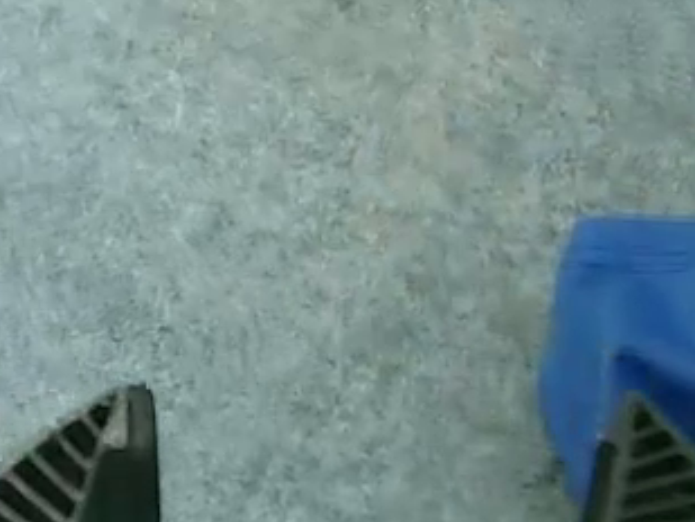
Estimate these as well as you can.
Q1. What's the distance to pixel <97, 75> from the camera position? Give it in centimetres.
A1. 36.1

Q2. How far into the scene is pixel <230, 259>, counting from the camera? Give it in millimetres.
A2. 348

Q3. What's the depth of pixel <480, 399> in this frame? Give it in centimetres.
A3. 34.6

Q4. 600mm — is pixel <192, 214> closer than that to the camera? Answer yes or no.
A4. Yes.

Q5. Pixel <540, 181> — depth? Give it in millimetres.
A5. 372

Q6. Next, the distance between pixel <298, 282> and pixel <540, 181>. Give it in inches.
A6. 3.7

